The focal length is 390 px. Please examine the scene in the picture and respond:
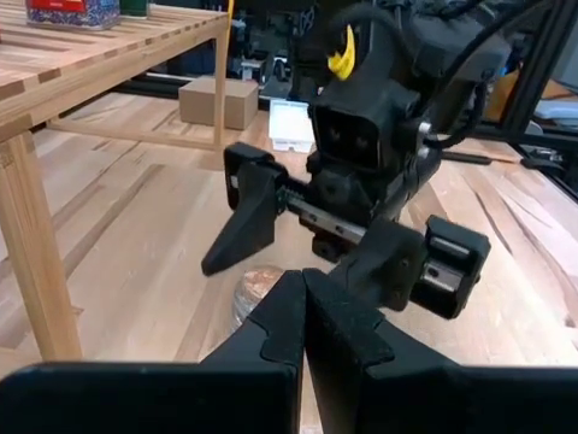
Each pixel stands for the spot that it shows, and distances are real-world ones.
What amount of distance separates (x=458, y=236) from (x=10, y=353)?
0.852ft

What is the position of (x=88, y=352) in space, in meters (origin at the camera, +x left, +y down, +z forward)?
(0.125, 0.085, 0.232)

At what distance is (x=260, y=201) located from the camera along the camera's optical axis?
0.247m

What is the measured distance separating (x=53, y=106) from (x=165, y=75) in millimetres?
689

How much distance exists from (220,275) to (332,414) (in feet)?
0.809

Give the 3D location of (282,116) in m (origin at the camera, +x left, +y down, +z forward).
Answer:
(0.012, -0.159, 0.623)

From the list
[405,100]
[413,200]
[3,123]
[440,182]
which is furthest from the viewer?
[440,182]

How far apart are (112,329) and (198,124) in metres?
0.418

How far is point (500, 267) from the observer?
14.86 inches

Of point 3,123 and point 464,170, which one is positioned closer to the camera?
point 3,123

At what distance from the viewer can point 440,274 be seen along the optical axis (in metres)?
0.217

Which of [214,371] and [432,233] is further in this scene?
[432,233]

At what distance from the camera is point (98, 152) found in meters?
0.477

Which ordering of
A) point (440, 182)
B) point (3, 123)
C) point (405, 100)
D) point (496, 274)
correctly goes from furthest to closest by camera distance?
point (440, 182)
point (496, 274)
point (405, 100)
point (3, 123)

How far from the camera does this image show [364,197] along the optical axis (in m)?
0.245

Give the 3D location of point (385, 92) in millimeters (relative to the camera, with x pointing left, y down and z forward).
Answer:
(-53, -69, 221)

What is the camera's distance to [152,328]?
0.256 m

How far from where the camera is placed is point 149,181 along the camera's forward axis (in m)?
0.432

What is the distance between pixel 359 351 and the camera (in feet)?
0.205

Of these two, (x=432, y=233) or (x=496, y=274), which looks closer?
(x=432, y=233)

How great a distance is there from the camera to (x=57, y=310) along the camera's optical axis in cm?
17.6

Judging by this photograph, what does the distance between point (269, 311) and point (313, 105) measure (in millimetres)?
177

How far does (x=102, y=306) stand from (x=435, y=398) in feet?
0.899
